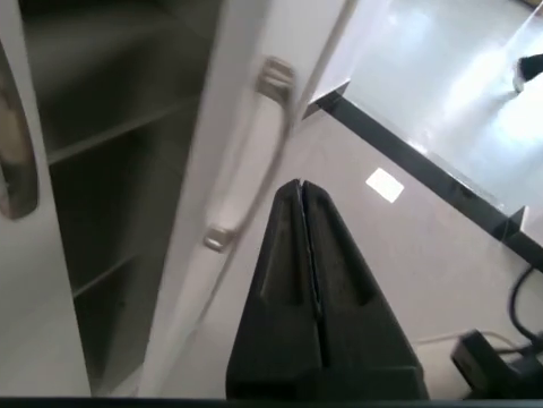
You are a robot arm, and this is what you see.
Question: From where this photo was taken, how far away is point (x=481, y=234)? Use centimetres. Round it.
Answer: 131 centimetres

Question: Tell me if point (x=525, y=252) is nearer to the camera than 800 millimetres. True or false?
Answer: false

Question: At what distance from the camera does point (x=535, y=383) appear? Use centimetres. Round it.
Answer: 24 centimetres

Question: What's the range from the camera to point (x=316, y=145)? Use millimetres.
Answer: 1319 millimetres

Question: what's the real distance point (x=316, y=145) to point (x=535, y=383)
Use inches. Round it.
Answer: 44 inches

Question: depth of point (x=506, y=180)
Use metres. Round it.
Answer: 1.59 metres

